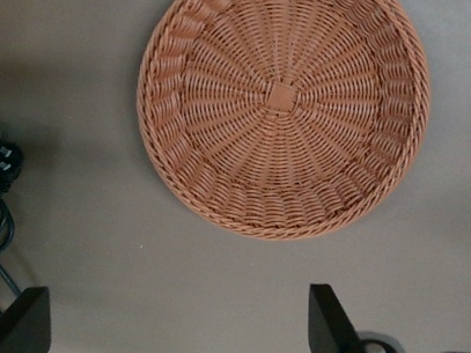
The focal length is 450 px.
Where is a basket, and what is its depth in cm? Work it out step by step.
Position in the image: (284, 96)
Edges: (138, 95), (428, 95)
Apparent span = 428 - 138 = 290 px
Physical span: about 29.1 cm
Distance from the camera = focal length * physical span / apparent span = 450 * 29.1 / 290 = 45.2 cm
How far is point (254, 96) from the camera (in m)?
0.49
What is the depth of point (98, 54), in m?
0.49
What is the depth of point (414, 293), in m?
0.55
